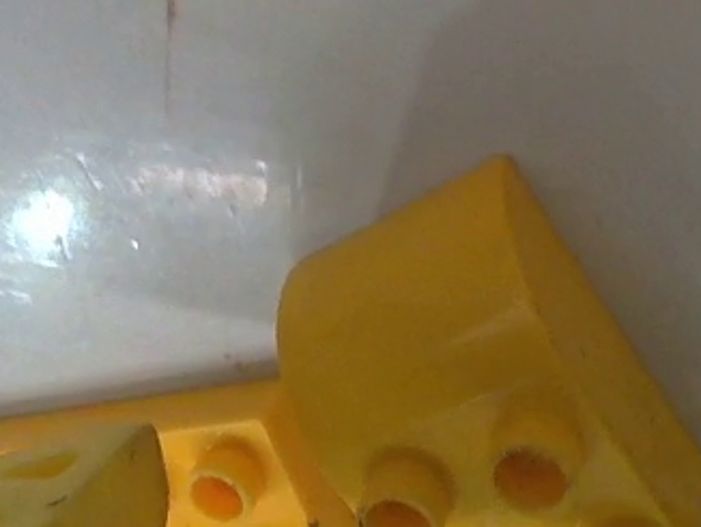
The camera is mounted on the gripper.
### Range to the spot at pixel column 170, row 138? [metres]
0.105

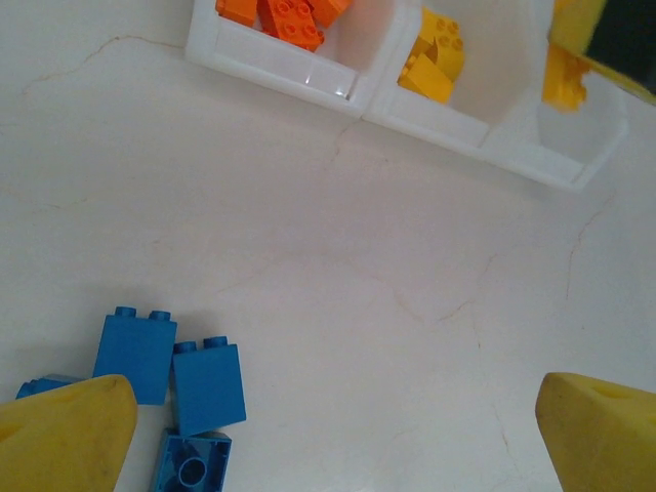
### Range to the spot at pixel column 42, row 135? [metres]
0.214

